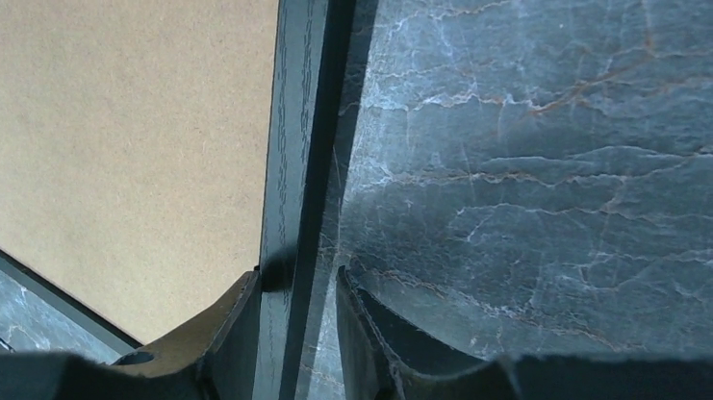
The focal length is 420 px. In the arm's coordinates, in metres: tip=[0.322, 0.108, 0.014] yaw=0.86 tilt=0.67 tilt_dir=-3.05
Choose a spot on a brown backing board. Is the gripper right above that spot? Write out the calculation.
Brown backing board: at (82, 106)
Spot straight below the gripper: (298, 278)
Gap right in the image ≈ -0.108 m
Gap up in the image ≈ 0.052 m
Image right, in the arm's axes = (cos(yaw), sin(yaw)) = (cos(0.86), sin(0.86)) = (0.652, 0.758)
Image up, in the arm's axes = (-sin(yaw), cos(yaw)) = (-0.758, 0.652)
Move = gap right × image right + gap up × image up = -0.108 × (0.652, 0.758) + 0.052 × (-0.758, 0.652) = (-0.110, -0.048) m
New position = tip + move = (0.322, 0.108) + (-0.110, -0.048) = (0.212, 0.060) m
Length of the move = √((-0.110)² + (-0.048)²) = 0.120 m
Lined up (within 0.02 m)? 0.120 ≥ 0.02, so no
